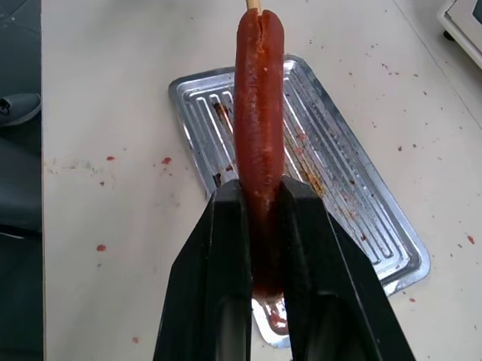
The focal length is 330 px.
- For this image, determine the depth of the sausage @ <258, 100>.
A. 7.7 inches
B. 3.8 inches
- B
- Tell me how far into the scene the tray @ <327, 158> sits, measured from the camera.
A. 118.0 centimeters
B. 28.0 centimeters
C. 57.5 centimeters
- B
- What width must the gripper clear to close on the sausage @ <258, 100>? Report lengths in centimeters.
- 1.4 centimeters
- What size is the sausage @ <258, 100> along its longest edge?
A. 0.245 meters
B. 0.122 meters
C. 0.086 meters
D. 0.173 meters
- C
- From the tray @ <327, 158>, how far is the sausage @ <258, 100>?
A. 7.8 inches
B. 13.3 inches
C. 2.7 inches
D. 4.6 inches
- A
